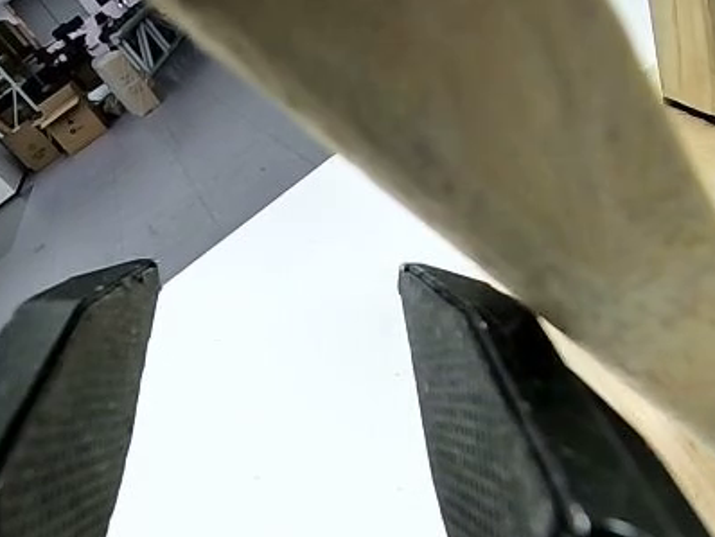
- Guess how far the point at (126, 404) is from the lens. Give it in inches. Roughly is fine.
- ~3 inches
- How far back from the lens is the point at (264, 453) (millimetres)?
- ~283 millimetres
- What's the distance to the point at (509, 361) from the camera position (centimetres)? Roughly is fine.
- ~6 centimetres
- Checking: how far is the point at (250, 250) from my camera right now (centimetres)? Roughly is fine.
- ~44 centimetres
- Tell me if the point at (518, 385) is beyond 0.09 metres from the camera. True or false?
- False
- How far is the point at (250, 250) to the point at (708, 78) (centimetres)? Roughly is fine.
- ~31 centimetres
